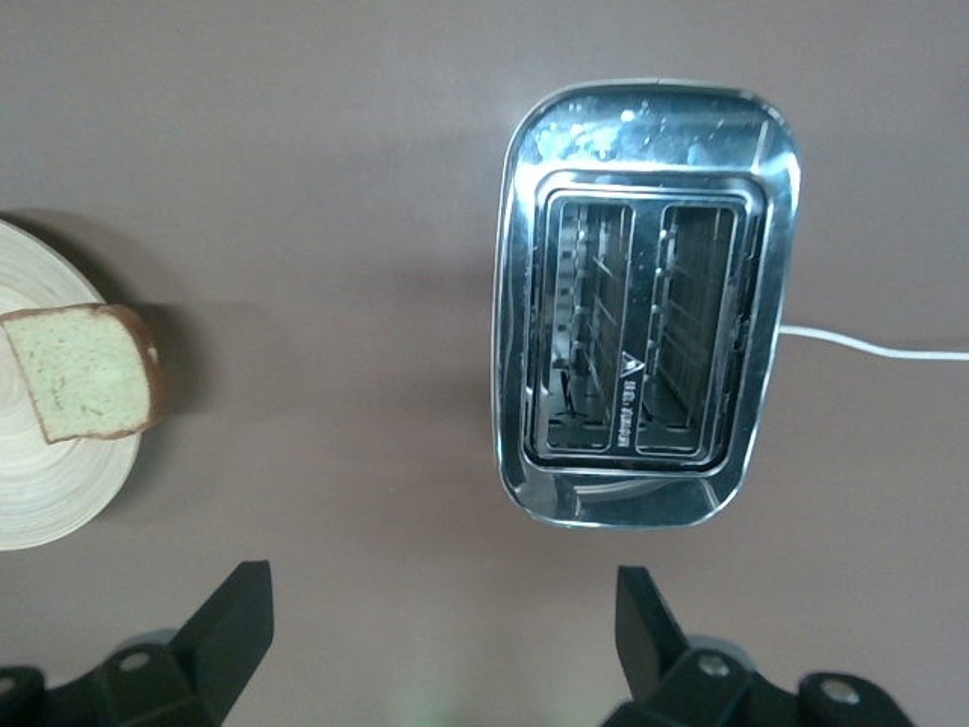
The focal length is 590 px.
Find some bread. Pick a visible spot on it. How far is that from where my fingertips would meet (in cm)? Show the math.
Where the fingertips would meet: at (449, 579), depth ≈ 16.4 cm
Bread: at (85, 356), depth ≈ 51.8 cm
Ahead = object depth - fingertip depth = 51.8 - 16.4 = 35.4 cm
Right of the fingertips ≈ -34.9 cm
Down from the fingertips ≈ -6.8 cm
Total distance = sqrt(ahead^2 + right^2 + down^2) = sqrt(35.4^2 + (-34.9)^2 + (-6.8)^2) = 50.2 cm
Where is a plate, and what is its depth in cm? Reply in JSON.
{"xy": [55, 485], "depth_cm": 55.6}
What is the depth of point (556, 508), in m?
0.35
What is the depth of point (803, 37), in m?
0.43
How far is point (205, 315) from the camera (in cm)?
51.9
